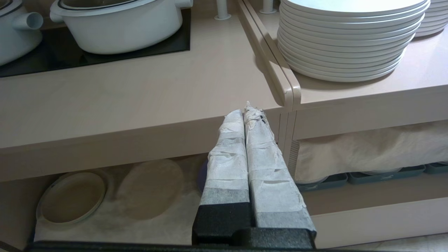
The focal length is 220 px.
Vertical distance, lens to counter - 254 mm
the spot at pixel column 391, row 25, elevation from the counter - 101 mm
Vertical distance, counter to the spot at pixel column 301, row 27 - 95 mm
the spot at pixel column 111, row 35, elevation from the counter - 55 mm
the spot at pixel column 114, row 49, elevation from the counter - 20 mm
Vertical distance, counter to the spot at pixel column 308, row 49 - 60 mm
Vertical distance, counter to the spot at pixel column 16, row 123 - 0 mm
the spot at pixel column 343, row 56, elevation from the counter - 56 mm
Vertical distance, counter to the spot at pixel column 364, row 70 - 28 mm
